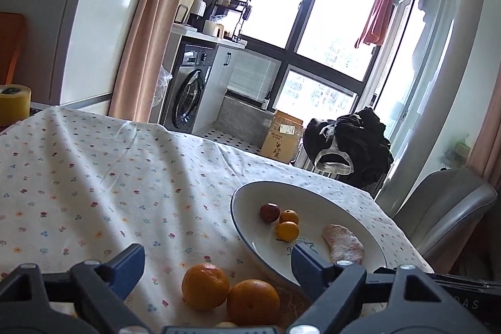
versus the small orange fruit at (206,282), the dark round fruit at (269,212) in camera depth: farther
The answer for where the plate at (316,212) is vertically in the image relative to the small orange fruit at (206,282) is up.
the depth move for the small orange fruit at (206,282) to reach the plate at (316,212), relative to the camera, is farther
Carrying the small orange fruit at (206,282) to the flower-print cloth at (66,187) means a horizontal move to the left in the frame.
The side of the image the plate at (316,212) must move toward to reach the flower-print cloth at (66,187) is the left.
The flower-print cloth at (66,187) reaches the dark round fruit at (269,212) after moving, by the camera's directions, 23.4cm to the right, 3.1cm down and 5.7cm forward.
